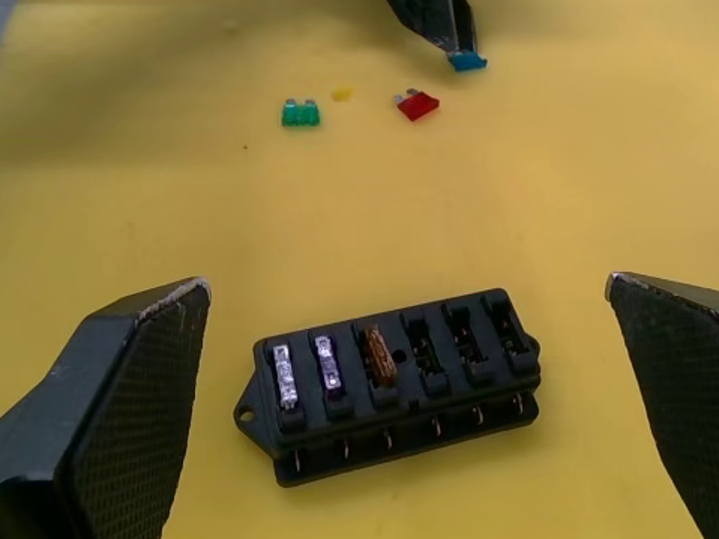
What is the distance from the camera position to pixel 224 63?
30.3 cm

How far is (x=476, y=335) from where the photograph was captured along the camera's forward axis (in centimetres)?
19.8

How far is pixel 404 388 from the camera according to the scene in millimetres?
187

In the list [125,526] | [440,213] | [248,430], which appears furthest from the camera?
[440,213]

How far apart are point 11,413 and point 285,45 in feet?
0.941

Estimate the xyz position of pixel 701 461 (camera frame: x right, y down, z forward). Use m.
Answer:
(0.046, 0.026, 0.080)

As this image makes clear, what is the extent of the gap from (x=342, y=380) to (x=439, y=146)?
0.468ft

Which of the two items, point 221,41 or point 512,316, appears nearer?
point 512,316

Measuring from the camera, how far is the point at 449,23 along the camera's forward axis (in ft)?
0.991

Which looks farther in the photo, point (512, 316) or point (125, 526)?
point (512, 316)

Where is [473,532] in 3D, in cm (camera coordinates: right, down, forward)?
(3.7, 8.6, 19.6)

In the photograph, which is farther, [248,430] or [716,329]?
[248,430]

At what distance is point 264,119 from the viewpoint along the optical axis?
0.284 metres

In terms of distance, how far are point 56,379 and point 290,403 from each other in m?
0.116

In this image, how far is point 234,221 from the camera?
252 mm

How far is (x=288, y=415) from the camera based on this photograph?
17.7 centimetres

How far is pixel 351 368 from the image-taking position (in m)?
0.190

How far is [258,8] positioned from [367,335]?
0.751 feet

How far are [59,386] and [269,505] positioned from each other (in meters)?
0.146

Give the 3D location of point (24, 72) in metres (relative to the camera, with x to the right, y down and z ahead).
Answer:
(-0.173, -0.101, 0.294)

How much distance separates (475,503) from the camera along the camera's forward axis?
0.201 m

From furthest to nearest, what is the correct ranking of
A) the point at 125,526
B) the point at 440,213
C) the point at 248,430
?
the point at 440,213 → the point at 248,430 → the point at 125,526

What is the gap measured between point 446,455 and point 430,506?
0.72 inches
